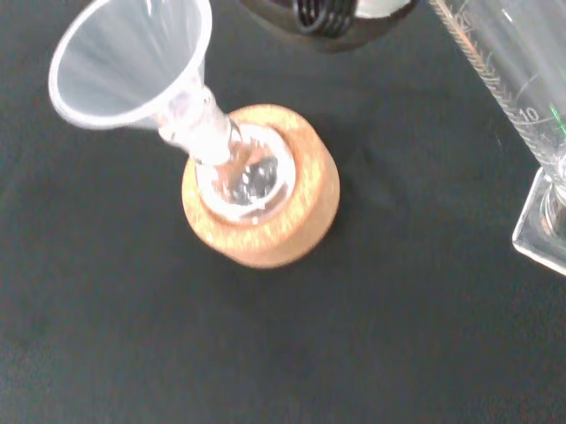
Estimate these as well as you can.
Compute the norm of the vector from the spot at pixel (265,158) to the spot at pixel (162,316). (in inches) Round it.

4in.

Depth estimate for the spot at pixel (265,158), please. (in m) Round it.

0.26m.

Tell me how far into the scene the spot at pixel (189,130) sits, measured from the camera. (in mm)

211mm.

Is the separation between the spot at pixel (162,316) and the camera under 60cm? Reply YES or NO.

YES.

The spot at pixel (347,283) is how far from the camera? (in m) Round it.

0.27m.

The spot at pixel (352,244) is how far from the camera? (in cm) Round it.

27cm.

